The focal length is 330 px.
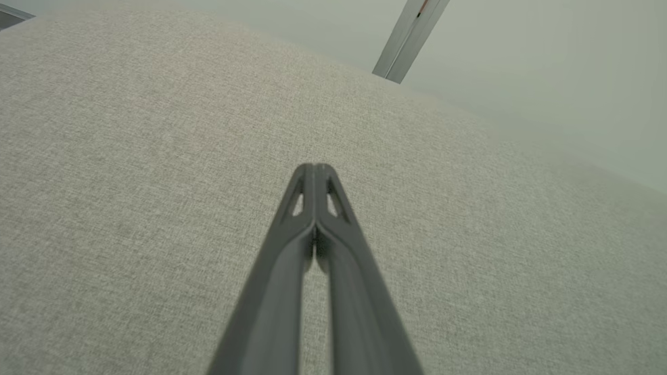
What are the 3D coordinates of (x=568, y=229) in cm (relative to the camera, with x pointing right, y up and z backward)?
(21.5, -3.8, -32.0)

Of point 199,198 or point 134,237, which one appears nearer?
point 134,237

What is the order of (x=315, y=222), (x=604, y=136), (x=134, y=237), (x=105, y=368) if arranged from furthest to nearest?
(x=604, y=136)
(x=134, y=237)
(x=105, y=368)
(x=315, y=222)

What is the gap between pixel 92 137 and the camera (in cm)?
19.6

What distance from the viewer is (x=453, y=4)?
638 millimetres

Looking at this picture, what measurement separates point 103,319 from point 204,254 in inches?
2.12

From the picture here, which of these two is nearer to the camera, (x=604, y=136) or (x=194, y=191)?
(x=194, y=191)

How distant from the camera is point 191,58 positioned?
295mm

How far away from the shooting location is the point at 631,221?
1.286 ft

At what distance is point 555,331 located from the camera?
23.5 cm

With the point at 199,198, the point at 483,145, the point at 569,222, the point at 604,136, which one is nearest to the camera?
the point at 199,198

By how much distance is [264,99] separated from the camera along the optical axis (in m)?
0.286

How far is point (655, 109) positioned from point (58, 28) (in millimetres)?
1092

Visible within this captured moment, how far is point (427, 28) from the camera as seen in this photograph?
67.0 cm

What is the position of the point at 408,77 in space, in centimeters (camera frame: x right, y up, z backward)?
(17.2, 25.1, -74.6)

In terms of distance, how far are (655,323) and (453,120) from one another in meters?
0.255

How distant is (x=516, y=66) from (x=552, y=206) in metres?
0.501

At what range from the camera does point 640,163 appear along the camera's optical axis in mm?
850

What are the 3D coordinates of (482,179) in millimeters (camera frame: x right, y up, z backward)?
(141, 9, -324)

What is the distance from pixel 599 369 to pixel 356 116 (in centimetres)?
25.7

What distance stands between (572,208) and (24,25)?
22.51 inches

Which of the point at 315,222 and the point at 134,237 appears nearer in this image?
the point at 315,222

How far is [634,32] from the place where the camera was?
64.7 centimetres
